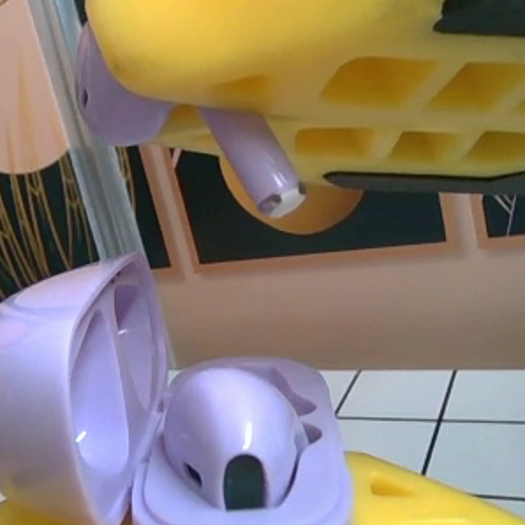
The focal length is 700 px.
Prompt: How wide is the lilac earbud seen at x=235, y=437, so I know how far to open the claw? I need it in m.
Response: Best guess: 0.014 m.

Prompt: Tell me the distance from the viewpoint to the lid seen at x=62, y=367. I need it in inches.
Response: About 2.5 in from the camera.

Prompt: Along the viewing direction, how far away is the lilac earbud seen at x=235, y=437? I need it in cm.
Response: Somewhere near 6.2 cm.

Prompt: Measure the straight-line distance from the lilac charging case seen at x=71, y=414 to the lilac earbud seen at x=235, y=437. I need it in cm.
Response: Just about 1.5 cm.

